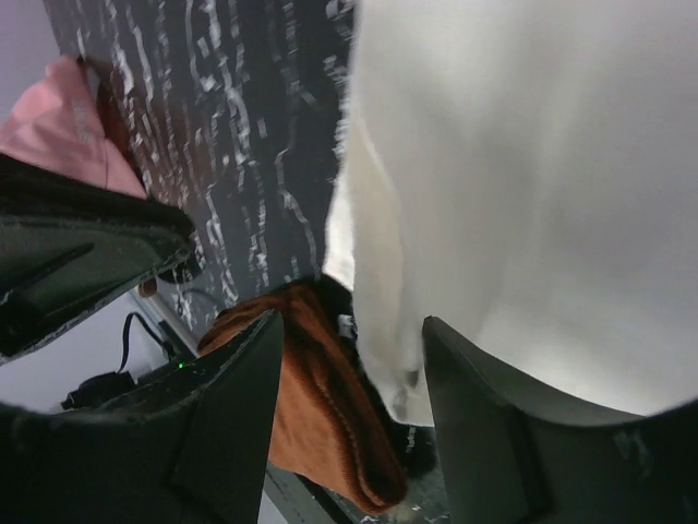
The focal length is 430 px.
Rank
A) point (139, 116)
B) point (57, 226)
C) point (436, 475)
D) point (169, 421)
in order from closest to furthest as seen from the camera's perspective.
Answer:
point (169, 421), point (57, 226), point (436, 475), point (139, 116)

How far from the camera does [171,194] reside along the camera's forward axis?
1.307 feet

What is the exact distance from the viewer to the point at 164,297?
57.0 centimetres

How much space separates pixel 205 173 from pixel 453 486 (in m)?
0.28

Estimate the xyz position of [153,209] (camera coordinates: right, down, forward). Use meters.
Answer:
(-0.084, -0.024, 0.178)

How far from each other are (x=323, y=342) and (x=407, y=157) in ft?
0.40

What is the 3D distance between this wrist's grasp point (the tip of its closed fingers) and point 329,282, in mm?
96

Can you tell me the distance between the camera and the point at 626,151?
0.11 meters

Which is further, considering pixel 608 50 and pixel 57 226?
pixel 57 226

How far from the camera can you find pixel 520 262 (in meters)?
0.14

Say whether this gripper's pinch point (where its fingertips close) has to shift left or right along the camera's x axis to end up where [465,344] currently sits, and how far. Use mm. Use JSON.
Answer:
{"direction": "right", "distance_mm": 31}

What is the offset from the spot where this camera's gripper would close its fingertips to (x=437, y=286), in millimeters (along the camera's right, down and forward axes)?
(37, -11, 30)

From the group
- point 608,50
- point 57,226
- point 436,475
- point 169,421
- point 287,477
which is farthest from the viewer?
point 287,477

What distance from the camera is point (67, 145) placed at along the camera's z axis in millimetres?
439

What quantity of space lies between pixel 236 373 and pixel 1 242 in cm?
11.4

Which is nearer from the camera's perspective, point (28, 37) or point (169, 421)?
point (169, 421)

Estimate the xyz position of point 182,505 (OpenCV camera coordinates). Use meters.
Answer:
(-0.028, 0.039, 0.068)

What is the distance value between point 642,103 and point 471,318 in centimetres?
9.4

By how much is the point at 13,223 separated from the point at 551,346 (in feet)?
0.61

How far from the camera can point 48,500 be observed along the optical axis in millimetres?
42

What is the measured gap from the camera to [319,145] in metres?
0.21

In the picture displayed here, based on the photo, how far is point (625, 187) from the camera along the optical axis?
0.11m

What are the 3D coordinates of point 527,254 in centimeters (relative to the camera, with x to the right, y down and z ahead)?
(5.8, -0.4, 14.1)

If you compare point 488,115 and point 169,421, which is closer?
point 169,421

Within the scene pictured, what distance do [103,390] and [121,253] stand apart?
40.7 cm

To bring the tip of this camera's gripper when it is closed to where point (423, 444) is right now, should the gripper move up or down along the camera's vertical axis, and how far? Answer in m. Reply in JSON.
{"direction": "down", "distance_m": 0.078}

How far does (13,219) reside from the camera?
0.14 metres
